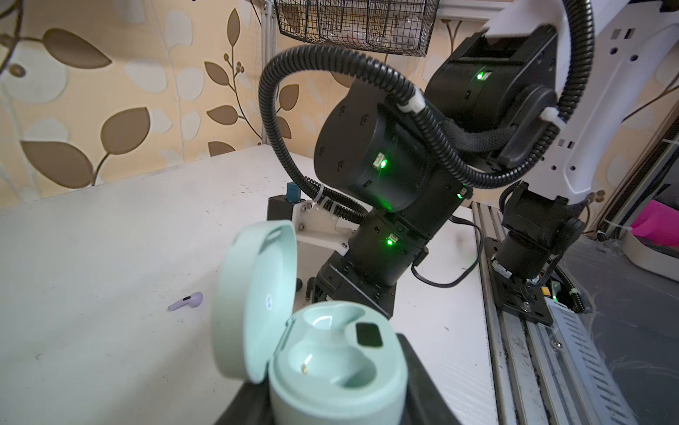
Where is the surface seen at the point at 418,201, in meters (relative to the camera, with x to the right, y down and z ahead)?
(0.059, -0.007, 0.175)

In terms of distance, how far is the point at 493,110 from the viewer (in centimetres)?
15.4

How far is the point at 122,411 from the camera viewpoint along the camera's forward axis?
0.613 feet

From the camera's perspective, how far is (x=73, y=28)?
1.307 ft

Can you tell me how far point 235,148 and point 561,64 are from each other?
803mm

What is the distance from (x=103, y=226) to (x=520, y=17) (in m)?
0.56

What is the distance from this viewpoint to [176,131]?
0.60 meters

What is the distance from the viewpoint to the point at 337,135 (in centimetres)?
15.2

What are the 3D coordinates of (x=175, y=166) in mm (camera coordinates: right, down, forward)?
(-407, -107, 590)

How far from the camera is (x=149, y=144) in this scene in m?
0.55

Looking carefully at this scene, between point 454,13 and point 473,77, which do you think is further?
point 454,13

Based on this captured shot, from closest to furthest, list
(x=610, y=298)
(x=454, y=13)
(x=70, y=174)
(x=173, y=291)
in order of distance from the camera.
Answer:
(x=173, y=291) → (x=610, y=298) → (x=70, y=174) → (x=454, y=13)

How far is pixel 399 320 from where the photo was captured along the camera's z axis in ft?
0.99

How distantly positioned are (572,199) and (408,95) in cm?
31.7

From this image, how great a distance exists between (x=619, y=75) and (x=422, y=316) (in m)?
0.33

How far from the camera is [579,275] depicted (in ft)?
1.45

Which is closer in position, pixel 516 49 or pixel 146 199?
pixel 516 49

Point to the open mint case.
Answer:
(331, 370)
